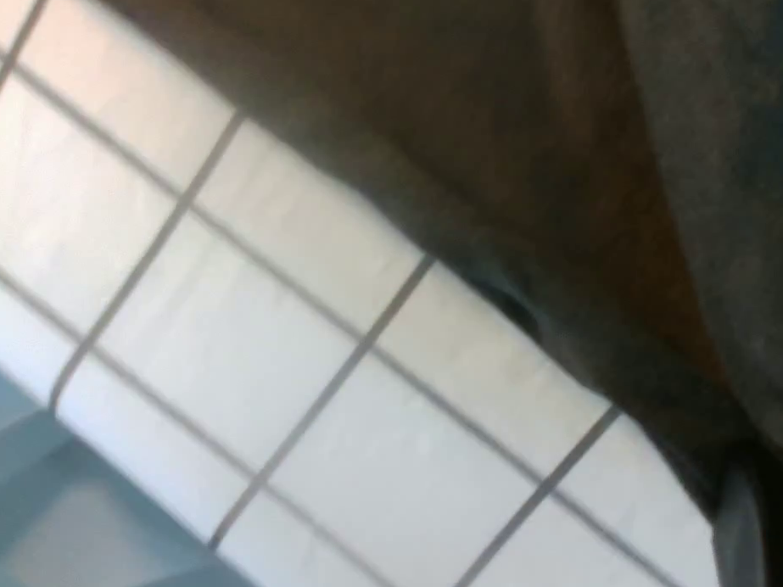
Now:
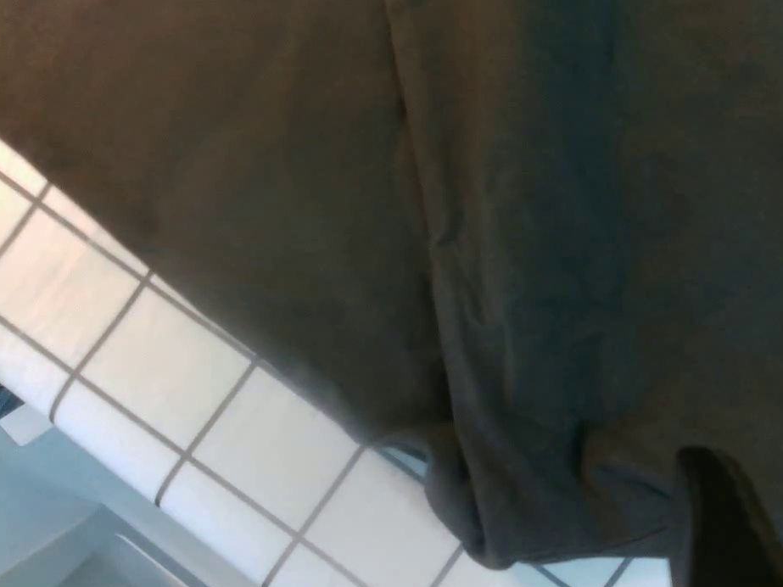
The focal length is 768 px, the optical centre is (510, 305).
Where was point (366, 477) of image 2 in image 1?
[361, 402]
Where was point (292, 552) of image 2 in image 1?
[248, 505]
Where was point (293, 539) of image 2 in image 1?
[250, 484]
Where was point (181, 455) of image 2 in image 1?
[78, 344]
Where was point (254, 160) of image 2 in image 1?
out of view
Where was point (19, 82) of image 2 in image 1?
out of view
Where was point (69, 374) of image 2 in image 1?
out of view
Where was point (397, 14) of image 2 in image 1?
out of view
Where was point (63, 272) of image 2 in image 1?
out of view
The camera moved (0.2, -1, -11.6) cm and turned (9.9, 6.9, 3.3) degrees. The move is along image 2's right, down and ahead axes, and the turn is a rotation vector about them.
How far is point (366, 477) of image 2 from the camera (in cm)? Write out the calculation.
Match in image 1: (361, 402)
Lens distortion: small
Corrected for the turn = (361, 402) rotated by (-9.9, -6.9, -3.3) degrees = (264, 559)
Shift in x = 264 - 366 = -102 px
Pixels from centre = 264 - 510 = -246 px
Depth = (focal length * move right - pixels from centre * move ahead) / shift = (768 * 0.2 - (-246) * (-11.6)) / (-102) = (153.6 - 2853.6) / (-102) = -2700 / (-102) = 26.5 cm
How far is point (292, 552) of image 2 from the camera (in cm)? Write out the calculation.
Match in image 1: (248, 505)
Lens distortion: small
Corrected for the turn = (248, 505) rotated by (-9.9, -6.9, -3.3) degrees = (135, 690)
Shift in x = 135 - 292 = -157 px
Pixels from centre = 135 - 510 = -375 px
Depth = (focal length * move right - pixels from centre * move ahead) / shift = (768 * 0.2 - (-375) * (-11.6)) / (-157) = (153.6 - 4350) / (-157) = -4196.4 / (-157) = 26.7 cm
